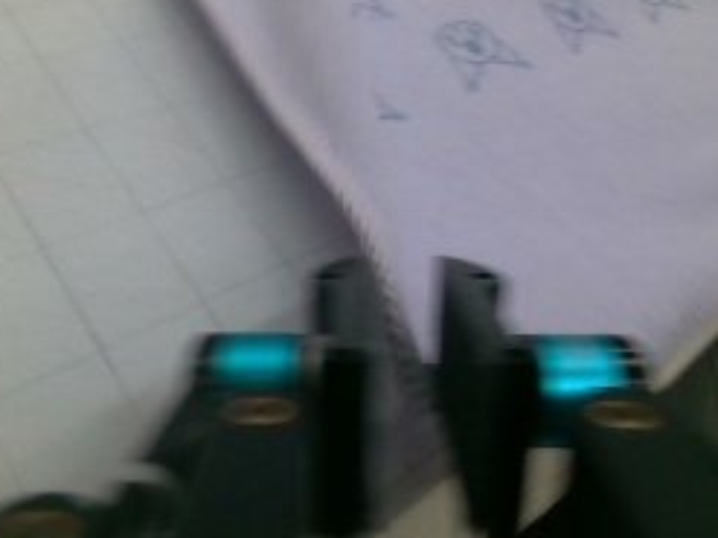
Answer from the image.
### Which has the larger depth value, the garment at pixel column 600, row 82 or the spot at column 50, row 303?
The garment at pixel column 600, row 82 is the farther one.

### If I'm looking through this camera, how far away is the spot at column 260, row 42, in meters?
Roughly 0.153 meters from the viewpoint.

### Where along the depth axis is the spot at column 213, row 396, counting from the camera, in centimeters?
Somewhere near 7.4 centimeters.

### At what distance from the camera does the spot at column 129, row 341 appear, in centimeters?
11.2 centimeters.

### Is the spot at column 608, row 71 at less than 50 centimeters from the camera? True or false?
True.

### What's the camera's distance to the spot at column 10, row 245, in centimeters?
Roughly 11.4 centimeters.

